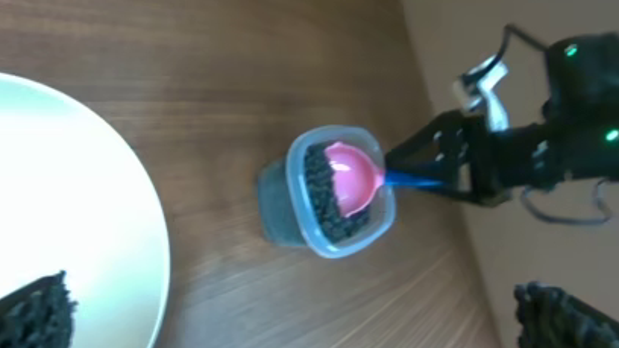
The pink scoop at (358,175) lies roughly 16in from the fingertips.
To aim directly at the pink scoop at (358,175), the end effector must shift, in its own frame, down.
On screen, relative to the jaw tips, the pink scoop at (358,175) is higher.
